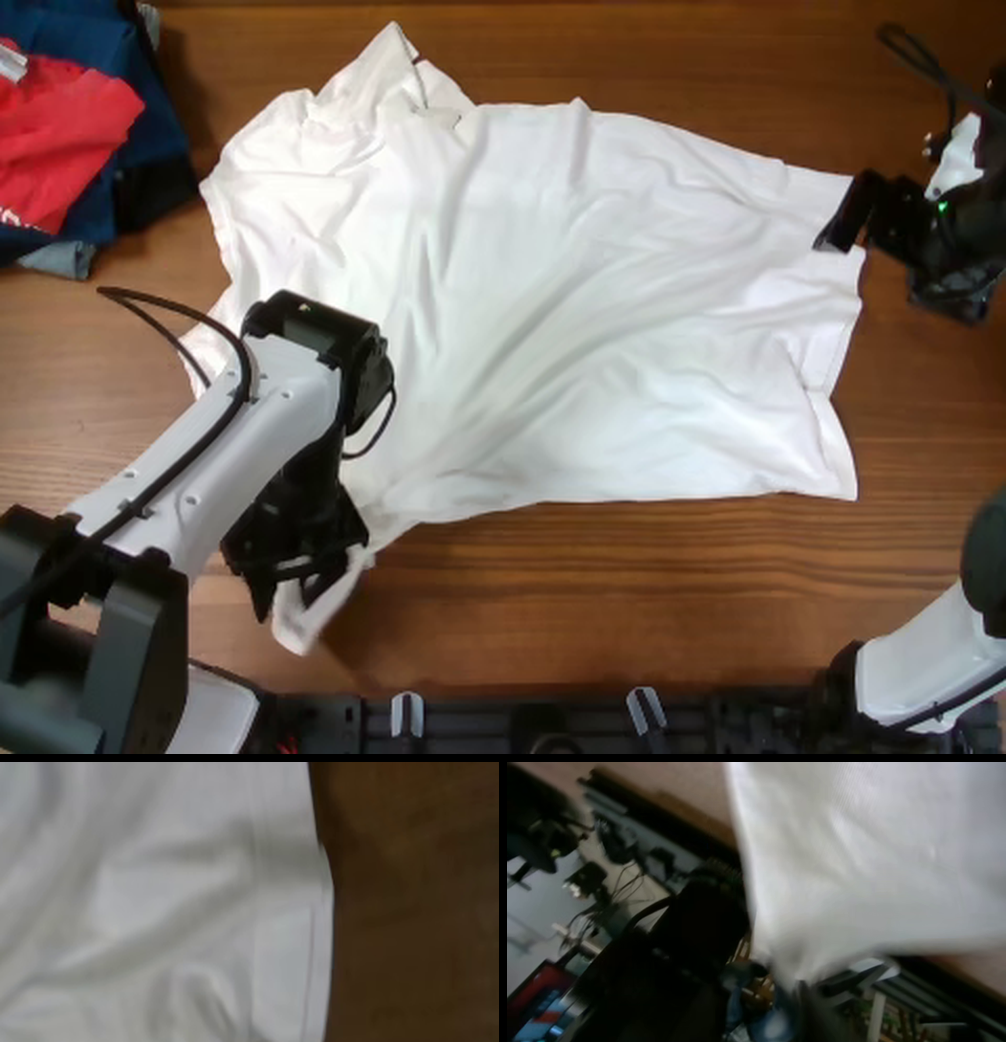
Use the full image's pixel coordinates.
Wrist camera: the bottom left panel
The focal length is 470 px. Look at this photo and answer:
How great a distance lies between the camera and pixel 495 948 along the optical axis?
21.1cm

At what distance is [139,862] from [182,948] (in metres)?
0.05

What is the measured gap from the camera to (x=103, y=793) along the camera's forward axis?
0.21 meters

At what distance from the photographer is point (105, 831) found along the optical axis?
0.712 ft

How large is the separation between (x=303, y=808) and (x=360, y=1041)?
0.12 meters

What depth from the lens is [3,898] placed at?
0.23 m

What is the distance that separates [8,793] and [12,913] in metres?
0.06

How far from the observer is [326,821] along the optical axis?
0.20 meters

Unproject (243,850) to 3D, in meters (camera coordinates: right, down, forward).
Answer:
(-0.003, -0.023, 0.212)

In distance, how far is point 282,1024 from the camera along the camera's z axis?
0.23 meters

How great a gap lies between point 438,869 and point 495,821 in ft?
0.09

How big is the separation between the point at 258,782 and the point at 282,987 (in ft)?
0.32

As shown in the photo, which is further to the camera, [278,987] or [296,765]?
[278,987]

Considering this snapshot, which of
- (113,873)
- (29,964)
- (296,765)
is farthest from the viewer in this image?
(29,964)

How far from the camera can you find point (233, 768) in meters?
0.20

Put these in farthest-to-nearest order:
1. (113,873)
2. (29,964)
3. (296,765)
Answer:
(29,964), (113,873), (296,765)

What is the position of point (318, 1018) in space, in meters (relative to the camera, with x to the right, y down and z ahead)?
(0.033, 0.057, 0.231)

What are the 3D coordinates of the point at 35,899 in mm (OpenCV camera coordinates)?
(-113, -1, 232)

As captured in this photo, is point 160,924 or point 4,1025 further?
point 4,1025

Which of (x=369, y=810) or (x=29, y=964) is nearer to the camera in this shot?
(x=369, y=810)

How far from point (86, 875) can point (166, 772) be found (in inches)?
2.57

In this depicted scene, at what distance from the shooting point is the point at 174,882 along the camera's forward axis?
0.22 m

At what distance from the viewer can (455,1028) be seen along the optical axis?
22.3 cm
